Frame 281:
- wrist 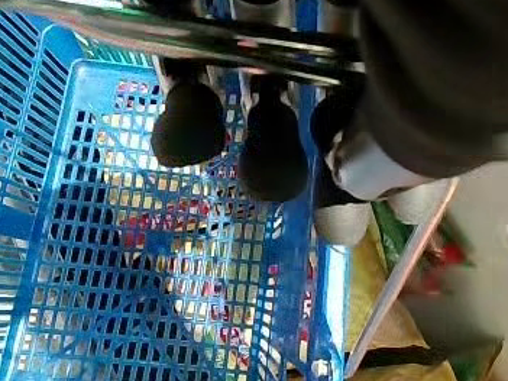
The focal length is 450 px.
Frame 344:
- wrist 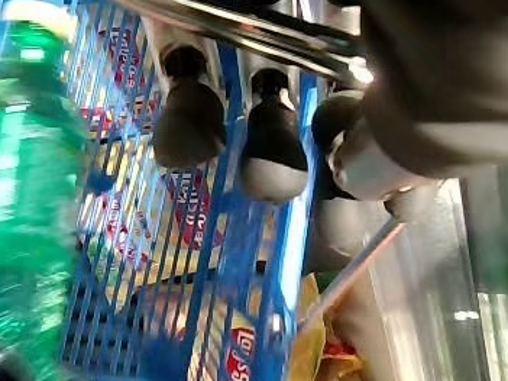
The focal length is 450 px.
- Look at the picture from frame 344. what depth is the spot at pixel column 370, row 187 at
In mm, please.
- About 102 millimetres
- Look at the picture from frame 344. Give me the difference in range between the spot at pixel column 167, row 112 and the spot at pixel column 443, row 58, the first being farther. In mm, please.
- About 62 millimetres
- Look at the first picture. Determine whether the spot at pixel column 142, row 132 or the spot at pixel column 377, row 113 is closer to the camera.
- The spot at pixel column 377, row 113
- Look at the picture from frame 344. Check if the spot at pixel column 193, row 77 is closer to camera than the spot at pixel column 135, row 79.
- Yes
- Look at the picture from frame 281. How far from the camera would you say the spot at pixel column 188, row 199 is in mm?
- About 449 millimetres
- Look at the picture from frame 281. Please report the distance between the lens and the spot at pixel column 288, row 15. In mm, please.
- About 125 millimetres
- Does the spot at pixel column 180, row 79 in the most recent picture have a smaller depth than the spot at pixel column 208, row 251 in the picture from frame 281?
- Yes
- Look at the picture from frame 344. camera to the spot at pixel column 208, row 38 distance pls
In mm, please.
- About 118 millimetres
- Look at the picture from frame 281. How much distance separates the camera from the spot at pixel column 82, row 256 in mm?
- About 432 millimetres
